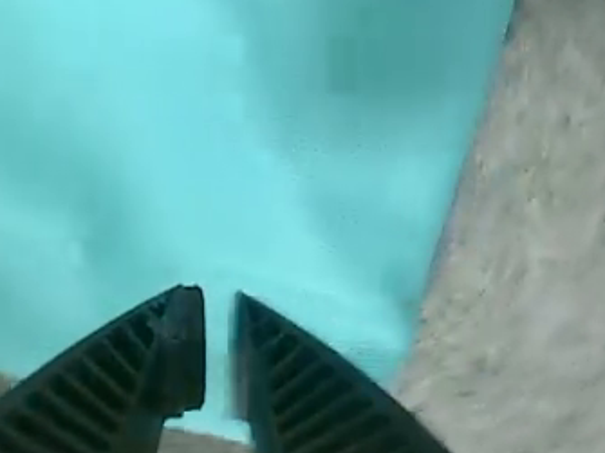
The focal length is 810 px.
Say how far point x=354, y=197 is from point x=44, y=268. Answer in metres. 0.079 metres
Say how far point x=60, y=192 is from point x=214, y=262. Answer in metres. 0.041 metres
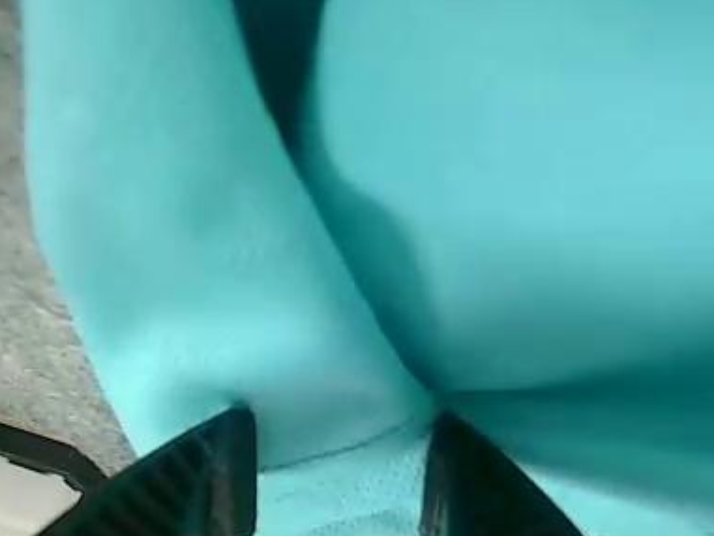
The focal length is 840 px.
Say how far point x=253, y=53 is from point x=634, y=377. Answer in metres. 0.068 metres
Say how far point x=520, y=280 is from point x=267, y=104. Answer in metres. 0.041 metres
